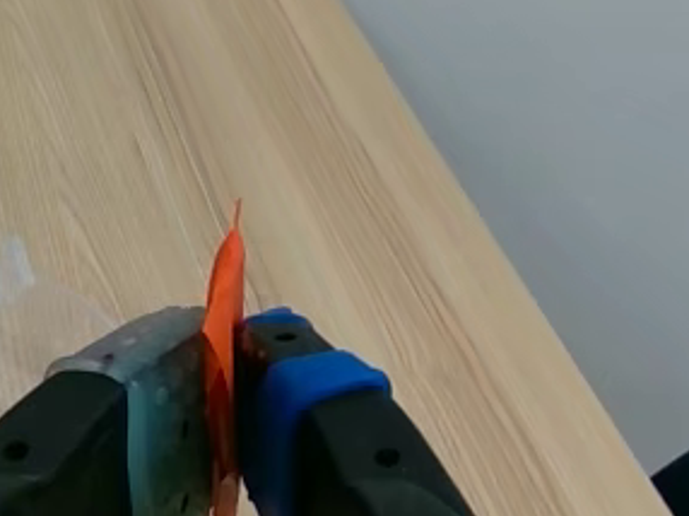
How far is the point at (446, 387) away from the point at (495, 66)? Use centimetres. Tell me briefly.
The straight-line distance between the point at (446, 387) and the point at (495, 66) is 47.7cm.
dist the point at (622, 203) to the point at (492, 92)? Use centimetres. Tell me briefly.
The distance of the point at (622, 203) from the point at (492, 92) is about 19.0cm.
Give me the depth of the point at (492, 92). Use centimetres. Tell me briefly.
The point at (492, 92) lies at roughly 98.5cm from the camera.
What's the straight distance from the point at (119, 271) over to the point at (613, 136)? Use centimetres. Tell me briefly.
The Euclidean distance from the point at (119, 271) to the point at (613, 136) measures 60.8cm.
